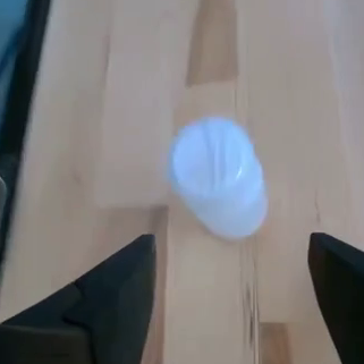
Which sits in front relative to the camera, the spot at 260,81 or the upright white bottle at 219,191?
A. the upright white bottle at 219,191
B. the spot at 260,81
A.
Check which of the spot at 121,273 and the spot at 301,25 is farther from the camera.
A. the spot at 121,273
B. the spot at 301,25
B.
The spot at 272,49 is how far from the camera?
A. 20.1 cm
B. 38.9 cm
A.
